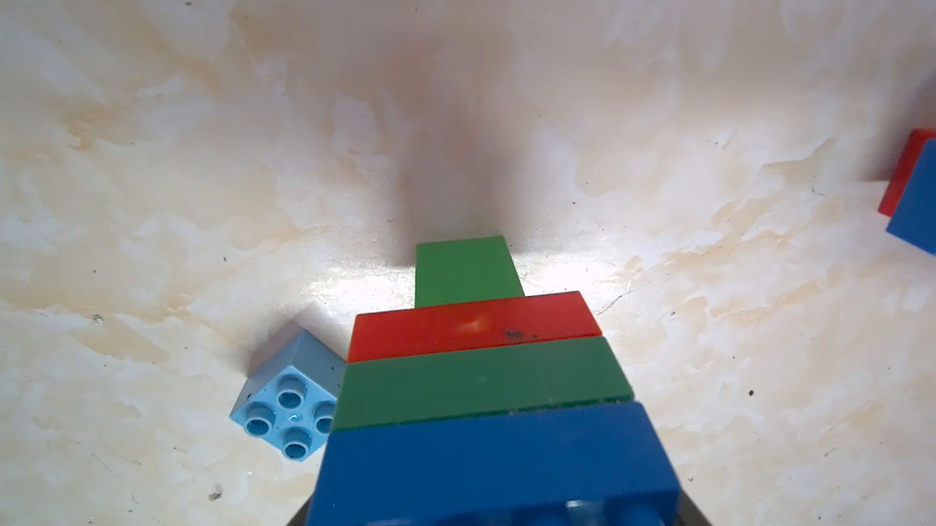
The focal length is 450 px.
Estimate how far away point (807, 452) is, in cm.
24.5
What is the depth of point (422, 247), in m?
0.157
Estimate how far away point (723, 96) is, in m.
0.151
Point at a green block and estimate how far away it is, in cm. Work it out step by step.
Location: (530, 376)
Endpoints: (338, 397), (620, 368)
Apparent span = sqrt((620 - 338)^2 + (397 - 368)^2) = 283 px
Physical span ≈ 6.3 cm
Distance from the camera = focal length * physical span / apparent span = 450 * 6.3 / 283 = 10.0 cm
